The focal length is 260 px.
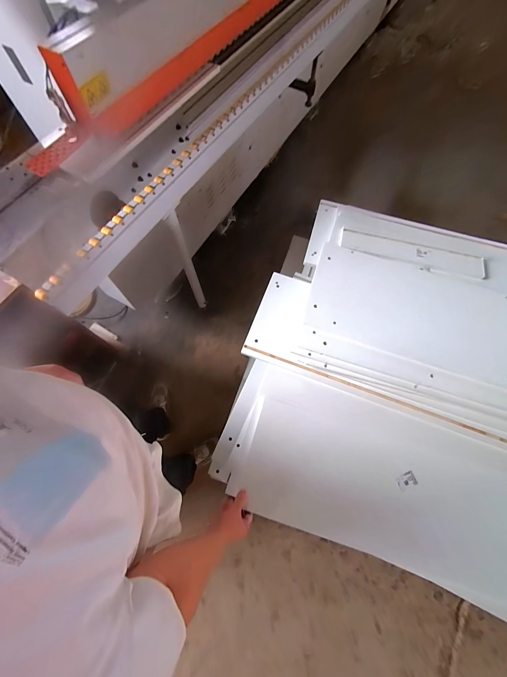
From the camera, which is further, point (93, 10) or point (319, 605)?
point (319, 605)

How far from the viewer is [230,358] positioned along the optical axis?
154.9cm

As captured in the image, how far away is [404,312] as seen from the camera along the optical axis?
81.2 centimetres

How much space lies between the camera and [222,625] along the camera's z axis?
3.498ft

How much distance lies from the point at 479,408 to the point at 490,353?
0.555ft

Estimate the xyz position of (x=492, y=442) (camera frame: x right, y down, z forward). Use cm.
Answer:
(69.5, 30.2, 75.9)

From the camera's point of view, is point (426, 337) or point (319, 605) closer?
point (426, 337)

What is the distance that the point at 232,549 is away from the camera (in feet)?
3.942

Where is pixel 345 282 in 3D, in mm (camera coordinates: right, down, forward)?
(294, -180, 836)

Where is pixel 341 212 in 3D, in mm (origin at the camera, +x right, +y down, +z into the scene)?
(341, -488, 1016)

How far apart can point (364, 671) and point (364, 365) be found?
4.265 ft

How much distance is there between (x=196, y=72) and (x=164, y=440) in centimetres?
158.9

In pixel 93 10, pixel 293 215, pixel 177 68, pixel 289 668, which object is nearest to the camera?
pixel 93 10

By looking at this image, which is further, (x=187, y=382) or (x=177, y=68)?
(x=187, y=382)

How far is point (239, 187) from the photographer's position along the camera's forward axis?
5.699ft

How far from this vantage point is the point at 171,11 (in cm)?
85.1

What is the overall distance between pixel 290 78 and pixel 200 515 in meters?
1.938

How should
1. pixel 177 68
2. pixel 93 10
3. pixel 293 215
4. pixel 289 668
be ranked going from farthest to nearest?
pixel 293 215, pixel 289 668, pixel 177 68, pixel 93 10

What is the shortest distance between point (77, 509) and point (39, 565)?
0.133 ft

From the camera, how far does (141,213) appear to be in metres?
0.826

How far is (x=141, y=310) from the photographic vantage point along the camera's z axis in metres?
1.643

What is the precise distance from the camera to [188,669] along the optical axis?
1026 millimetres

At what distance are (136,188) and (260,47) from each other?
1.015 metres
